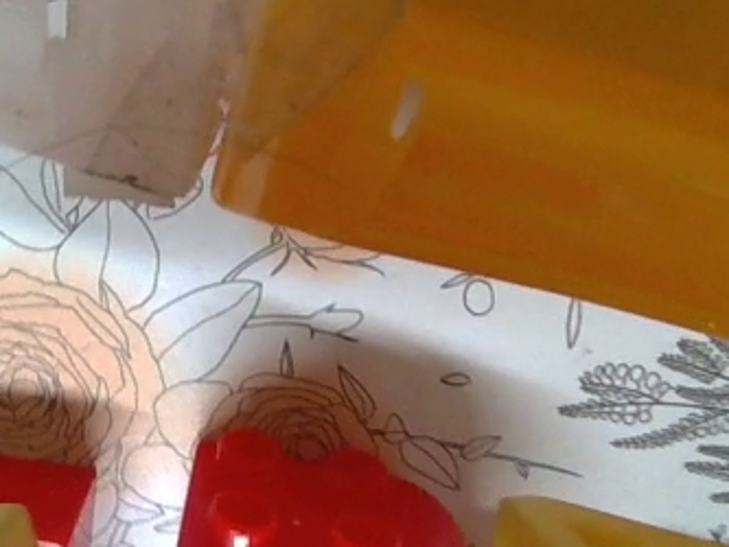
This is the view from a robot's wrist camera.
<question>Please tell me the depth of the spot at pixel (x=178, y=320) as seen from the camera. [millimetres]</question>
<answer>Approximately 126 millimetres.</answer>
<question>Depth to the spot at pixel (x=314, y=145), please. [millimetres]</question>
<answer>Around 73 millimetres.</answer>
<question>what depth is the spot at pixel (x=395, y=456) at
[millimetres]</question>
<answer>Around 137 millimetres.</answer>
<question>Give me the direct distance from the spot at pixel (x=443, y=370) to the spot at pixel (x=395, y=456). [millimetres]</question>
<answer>I'd say 16 millimetres.</answer>
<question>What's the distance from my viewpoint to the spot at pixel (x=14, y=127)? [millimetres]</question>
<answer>Close to 82 millimetres.</answer>
